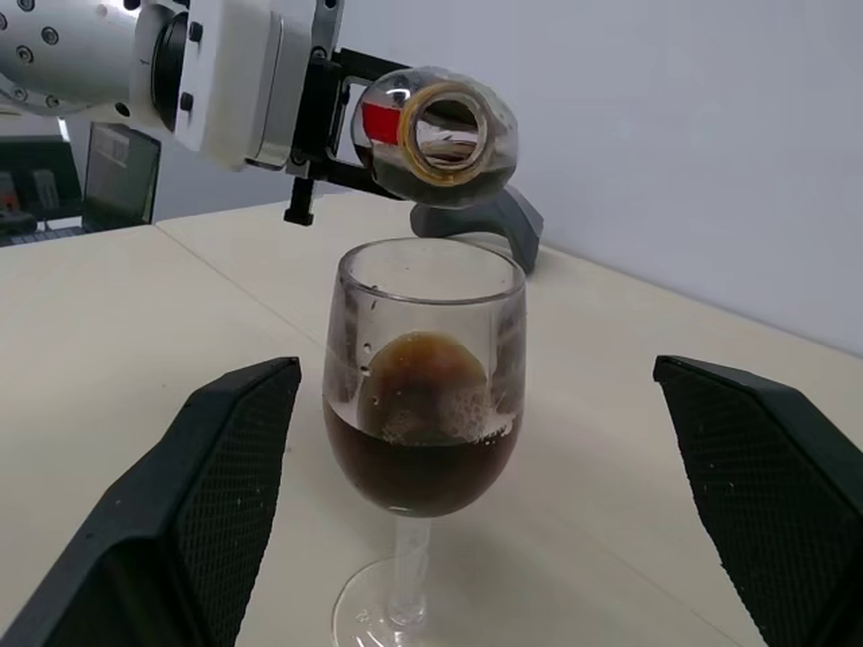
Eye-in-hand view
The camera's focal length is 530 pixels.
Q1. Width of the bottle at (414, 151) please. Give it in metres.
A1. 0.058 metres or so.

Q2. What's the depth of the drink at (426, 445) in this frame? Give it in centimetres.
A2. That's 16.4 centimetres.

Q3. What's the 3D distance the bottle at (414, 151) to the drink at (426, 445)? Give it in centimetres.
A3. Around 9.3 centimetres, point to point.

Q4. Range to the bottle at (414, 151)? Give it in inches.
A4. 6.6 inches from the camera.

